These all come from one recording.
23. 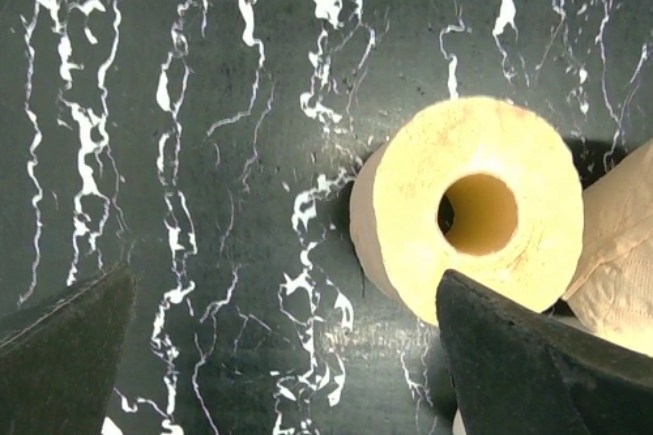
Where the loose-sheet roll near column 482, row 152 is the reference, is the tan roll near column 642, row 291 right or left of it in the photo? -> Right.
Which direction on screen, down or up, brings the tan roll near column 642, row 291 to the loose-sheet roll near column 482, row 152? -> Up.
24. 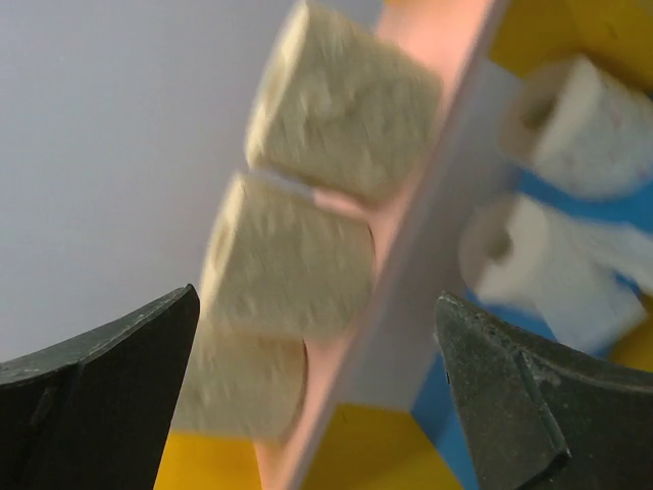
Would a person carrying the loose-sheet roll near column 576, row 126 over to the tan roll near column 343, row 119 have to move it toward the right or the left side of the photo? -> Left.
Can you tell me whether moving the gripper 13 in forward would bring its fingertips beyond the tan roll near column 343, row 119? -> Yep.
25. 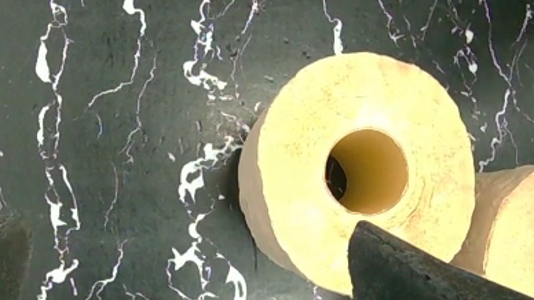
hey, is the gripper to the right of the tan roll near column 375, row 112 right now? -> Nope.
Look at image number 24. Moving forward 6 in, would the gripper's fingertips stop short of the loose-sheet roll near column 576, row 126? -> Yep.
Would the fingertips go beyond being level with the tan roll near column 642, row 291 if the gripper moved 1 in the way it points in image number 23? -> Nope.
